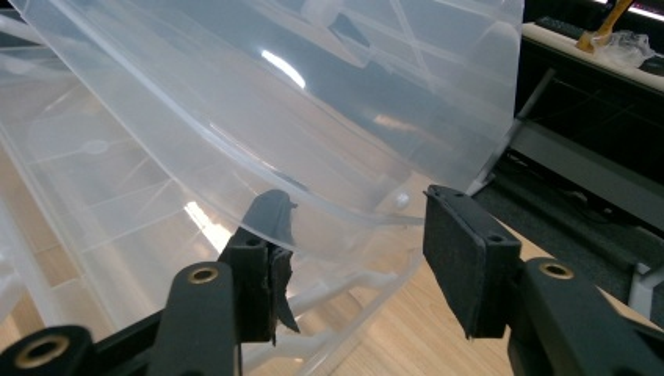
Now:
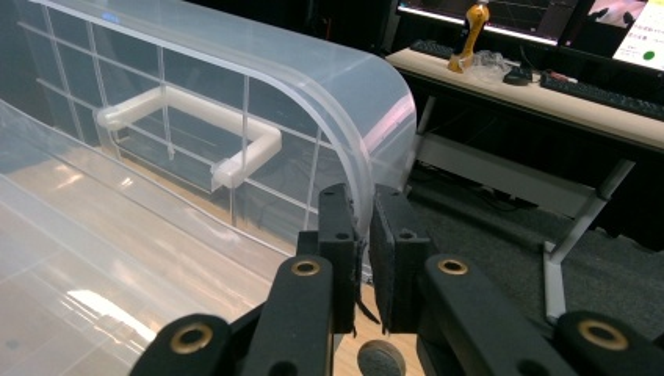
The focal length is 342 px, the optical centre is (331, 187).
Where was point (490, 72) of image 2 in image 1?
[627, 56]
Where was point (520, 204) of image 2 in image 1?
[616, 218]
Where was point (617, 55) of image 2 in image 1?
out of view
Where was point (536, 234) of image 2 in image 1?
[628, 253]
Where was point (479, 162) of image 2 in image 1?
[581, 160]
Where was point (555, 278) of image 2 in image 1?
[642, 301]
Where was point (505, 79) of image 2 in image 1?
[643, 65]
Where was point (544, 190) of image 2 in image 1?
[654, 204]
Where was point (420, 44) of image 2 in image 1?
[547, 20]
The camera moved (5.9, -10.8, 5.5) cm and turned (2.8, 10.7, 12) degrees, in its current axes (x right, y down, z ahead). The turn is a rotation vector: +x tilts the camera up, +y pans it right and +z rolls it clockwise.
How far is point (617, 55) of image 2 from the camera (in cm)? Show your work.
In image 1: out of view, so can't triangulate
Depth by eye ≈ 114.5 cm
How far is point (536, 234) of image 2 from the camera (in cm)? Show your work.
In image 1: (628, 253)
Lens distortion: small
Without the rotation = (628, 253) rotated by (-2.8, -10.7, -12) degrees = (540, 211)
Disparity in y = 211 - 234 = -23 px
Pixels from centre = 211 - 187 = 24 px
Depth = (focal length · move down - pixels from centre · move ahead) / disparity = (342 · (-10.8) - 24 · 5.5) / (-23) = (-3693.6 - 132) / (-23) = -3825.6 / (-23) = 166.3 cm
